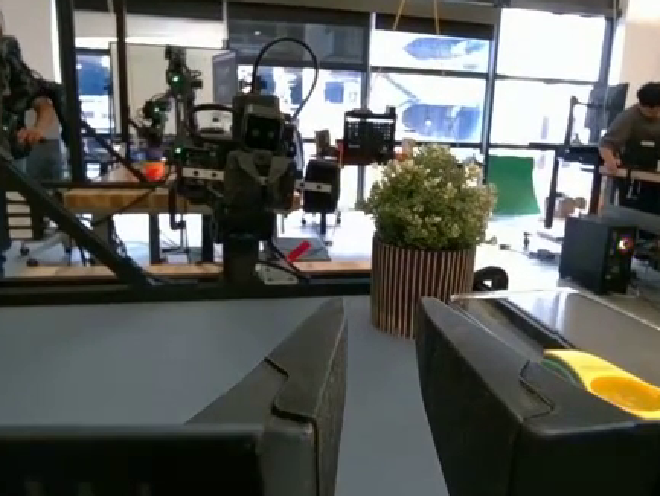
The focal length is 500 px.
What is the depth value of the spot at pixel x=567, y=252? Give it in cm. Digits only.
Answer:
322.2
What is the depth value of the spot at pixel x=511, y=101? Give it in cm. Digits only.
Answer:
402.4
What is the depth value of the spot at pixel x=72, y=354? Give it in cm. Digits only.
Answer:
53.8
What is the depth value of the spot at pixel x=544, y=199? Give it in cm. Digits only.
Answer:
400.1
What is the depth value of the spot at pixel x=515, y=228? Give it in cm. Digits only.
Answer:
392.0
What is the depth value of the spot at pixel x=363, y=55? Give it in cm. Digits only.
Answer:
384.4
